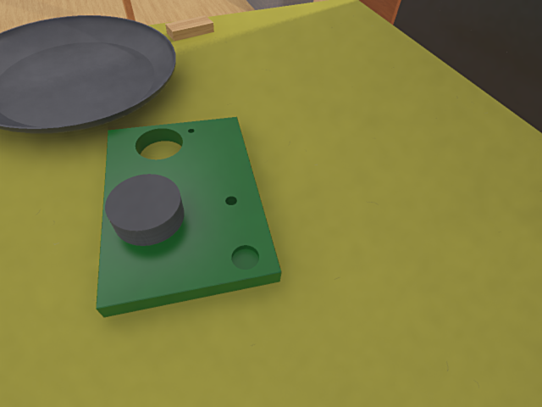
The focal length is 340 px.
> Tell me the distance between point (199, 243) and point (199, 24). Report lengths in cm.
35.0
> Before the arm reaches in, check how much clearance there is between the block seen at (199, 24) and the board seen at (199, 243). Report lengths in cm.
19.1
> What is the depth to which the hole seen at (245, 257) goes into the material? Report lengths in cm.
0.5
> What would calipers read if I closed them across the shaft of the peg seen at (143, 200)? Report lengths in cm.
5.2
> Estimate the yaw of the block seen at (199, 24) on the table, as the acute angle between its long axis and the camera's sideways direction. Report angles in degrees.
33
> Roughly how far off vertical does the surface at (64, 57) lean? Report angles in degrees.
90
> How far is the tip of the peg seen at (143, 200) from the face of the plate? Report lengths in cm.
1.9
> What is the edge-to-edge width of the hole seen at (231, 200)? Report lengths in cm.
0.9
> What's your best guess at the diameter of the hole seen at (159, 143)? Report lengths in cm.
4.2
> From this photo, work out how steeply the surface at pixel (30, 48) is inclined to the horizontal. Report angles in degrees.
25
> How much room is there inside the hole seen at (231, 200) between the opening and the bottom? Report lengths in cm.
0.8
